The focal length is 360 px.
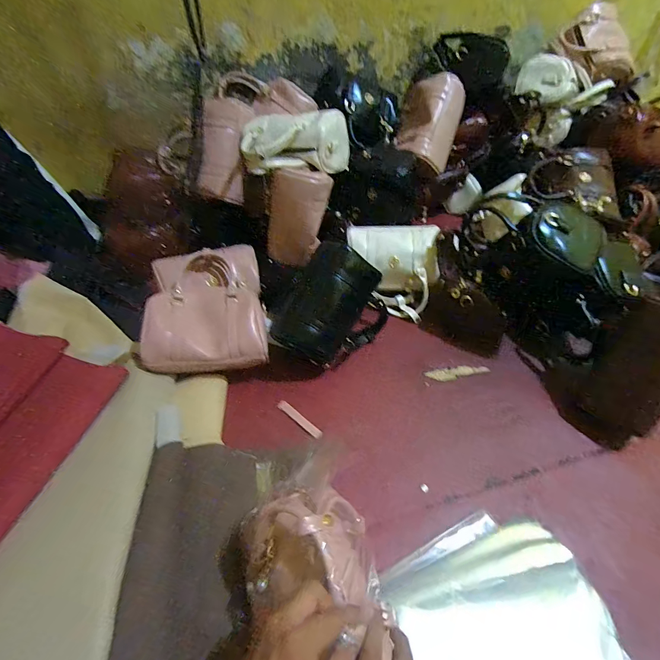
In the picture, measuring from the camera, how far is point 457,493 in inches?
23.83

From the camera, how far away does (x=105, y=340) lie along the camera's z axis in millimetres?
949

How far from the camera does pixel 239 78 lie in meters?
0.988

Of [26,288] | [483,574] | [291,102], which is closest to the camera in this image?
[483,574]

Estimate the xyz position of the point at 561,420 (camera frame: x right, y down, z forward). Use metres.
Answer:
(0.453, 0.177, 0.711)

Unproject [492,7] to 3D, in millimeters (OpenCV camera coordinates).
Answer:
(497, -988, 1114)

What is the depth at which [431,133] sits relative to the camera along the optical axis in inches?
38.26

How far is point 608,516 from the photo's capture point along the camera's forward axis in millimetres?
595

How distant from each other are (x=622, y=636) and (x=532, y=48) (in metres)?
1.547

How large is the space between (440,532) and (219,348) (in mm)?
495

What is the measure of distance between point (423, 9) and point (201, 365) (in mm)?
1184

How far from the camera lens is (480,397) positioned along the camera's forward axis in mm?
749

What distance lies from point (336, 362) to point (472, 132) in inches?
33.73

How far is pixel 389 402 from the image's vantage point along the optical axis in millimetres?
717

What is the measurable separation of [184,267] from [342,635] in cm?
66.5

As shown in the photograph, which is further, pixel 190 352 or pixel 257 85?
pixel 257 85

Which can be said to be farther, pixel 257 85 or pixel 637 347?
pixel 257 85

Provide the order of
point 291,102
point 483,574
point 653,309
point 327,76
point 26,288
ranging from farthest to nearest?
point 327,76 > point 291,102 > point 26,288 > point 653,309 > point 483,574

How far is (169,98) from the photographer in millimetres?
996

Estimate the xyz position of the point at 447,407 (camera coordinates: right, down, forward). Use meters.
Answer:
(0.234, 0.154, 0.723)

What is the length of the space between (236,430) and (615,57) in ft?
4.936

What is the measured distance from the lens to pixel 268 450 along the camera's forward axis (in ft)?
2.114
